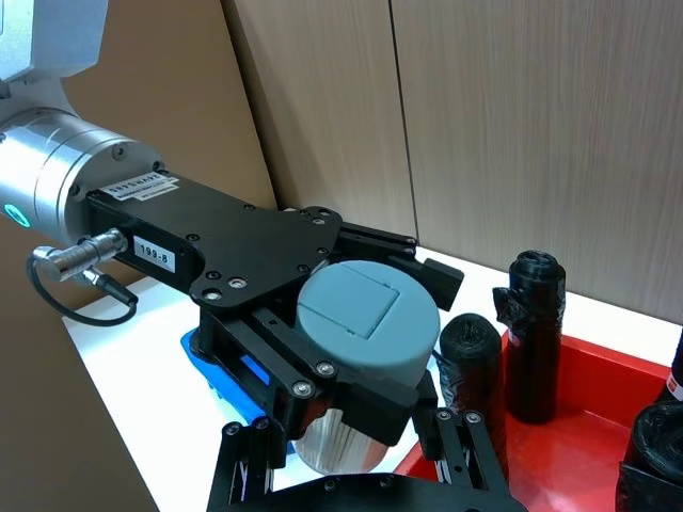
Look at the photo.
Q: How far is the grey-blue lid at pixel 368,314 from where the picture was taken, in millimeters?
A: approximately 140 mm
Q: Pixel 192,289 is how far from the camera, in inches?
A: approximately 5.2 in
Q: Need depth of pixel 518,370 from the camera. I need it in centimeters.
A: approximately 35.8 cm
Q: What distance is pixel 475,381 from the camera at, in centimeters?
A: approximately 25.5 cm
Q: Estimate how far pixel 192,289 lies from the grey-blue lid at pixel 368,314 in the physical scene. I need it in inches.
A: approximately 2.2 in
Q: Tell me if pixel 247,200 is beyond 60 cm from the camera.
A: yes
